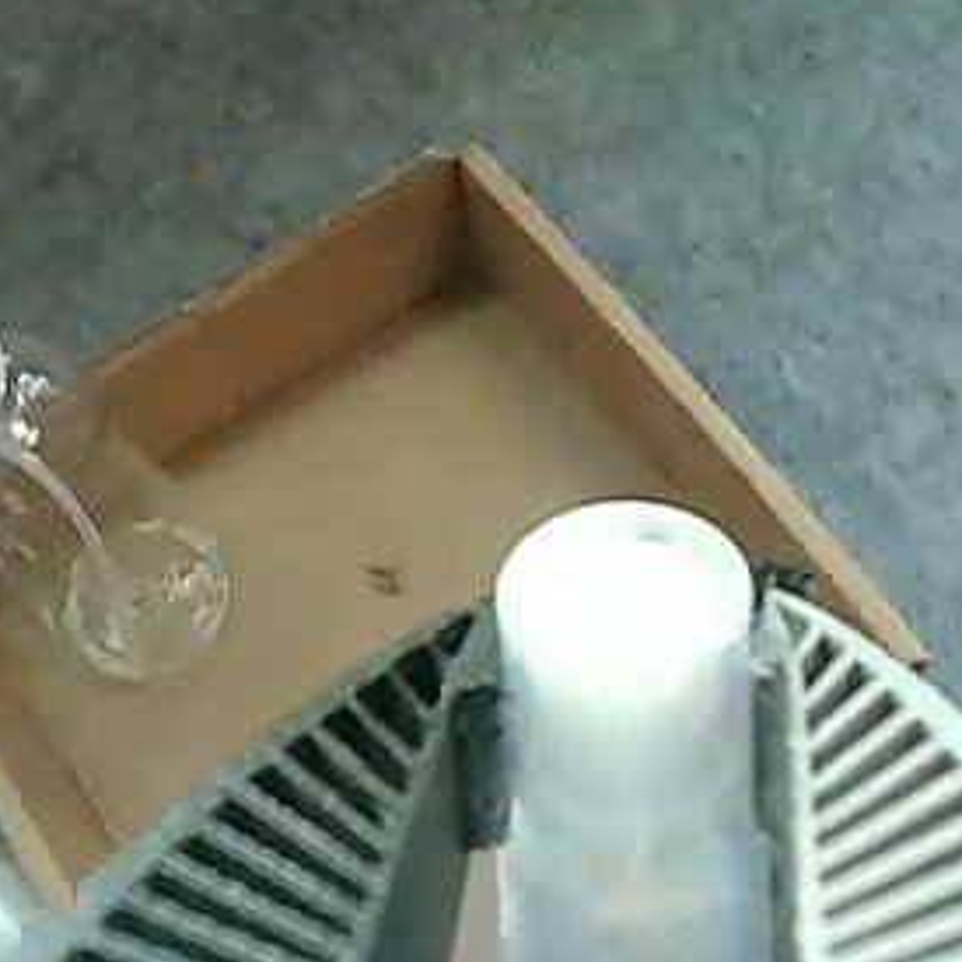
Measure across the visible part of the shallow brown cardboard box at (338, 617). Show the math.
Physical span ≈ 15.2 cm
Edge pixels: (6, 831), (697, 386)
Apparent span = √((697 − 6)² + (831 − 386)²) = 822 px
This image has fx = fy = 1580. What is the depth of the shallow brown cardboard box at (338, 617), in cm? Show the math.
Distance from the camera = focal length × physical span / apparent span = 1580 × 15.2 / 822 = 29.2 cm
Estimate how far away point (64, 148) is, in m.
0.41
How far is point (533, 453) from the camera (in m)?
0.35
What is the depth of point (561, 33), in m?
0.41
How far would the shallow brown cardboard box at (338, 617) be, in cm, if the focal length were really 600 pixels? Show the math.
Distance from the camera = focal length × physical span / apparent span = 600 × 15.2 / 822 = 11.1 cm
